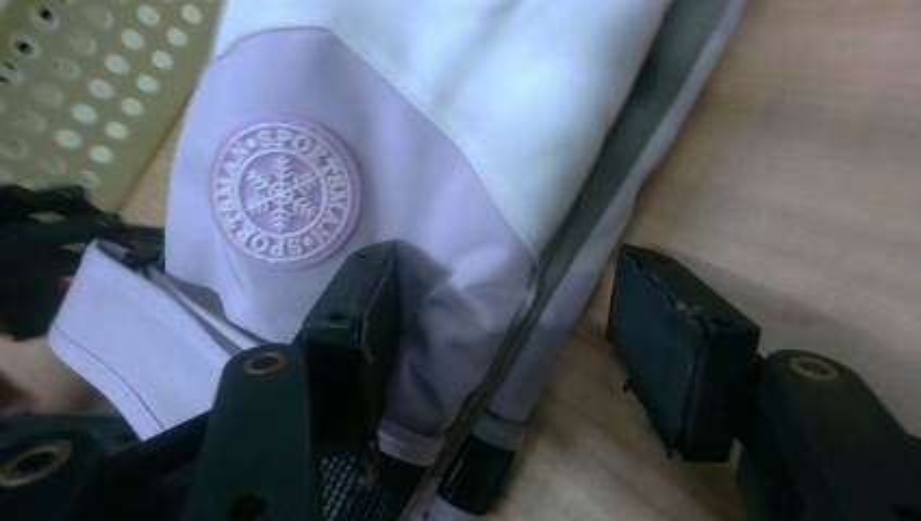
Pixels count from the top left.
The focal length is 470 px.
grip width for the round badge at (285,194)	32 mm.
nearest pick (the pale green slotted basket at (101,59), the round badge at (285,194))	The round badge.
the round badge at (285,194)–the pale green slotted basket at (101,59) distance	212 mm.
